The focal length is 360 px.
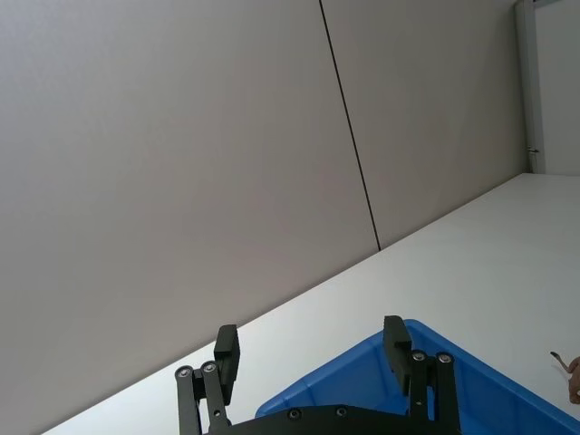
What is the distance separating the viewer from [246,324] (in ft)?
1.838

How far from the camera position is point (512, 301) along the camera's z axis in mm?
435

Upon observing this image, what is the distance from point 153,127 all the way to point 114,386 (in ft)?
1.164

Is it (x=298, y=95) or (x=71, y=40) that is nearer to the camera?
(x=71, y=40)

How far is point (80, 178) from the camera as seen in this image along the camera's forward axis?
1.436ft

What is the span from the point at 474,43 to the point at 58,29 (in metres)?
0.683

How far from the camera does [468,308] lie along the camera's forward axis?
17.54 inches

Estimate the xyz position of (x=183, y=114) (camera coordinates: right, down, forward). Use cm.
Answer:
(-14.5, -13.1, 47.9)

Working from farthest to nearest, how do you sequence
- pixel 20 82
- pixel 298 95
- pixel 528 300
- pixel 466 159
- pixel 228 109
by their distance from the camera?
pixel 466 159, pixel 298 95, pixel 228 109, pixel 528 300, pixel 20 82

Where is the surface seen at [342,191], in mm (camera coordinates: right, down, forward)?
(86, -34, 607)

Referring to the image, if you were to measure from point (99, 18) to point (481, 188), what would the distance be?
74.1 centimetres

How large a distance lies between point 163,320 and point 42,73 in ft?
1.124

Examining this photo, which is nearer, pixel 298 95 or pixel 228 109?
pixel 228 109

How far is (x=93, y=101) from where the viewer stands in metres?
0.432

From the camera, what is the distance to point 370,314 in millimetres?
495

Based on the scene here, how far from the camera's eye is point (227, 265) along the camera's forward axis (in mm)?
535

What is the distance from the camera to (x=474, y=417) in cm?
30.7

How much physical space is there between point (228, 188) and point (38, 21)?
0.957ft

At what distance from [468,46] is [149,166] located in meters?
0.618

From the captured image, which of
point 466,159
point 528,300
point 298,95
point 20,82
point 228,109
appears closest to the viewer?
point 20,82

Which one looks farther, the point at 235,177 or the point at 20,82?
the point at 235,177

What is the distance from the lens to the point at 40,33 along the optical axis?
1.312 ft

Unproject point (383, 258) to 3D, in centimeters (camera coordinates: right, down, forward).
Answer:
(16.4, 8.3, 63.4)
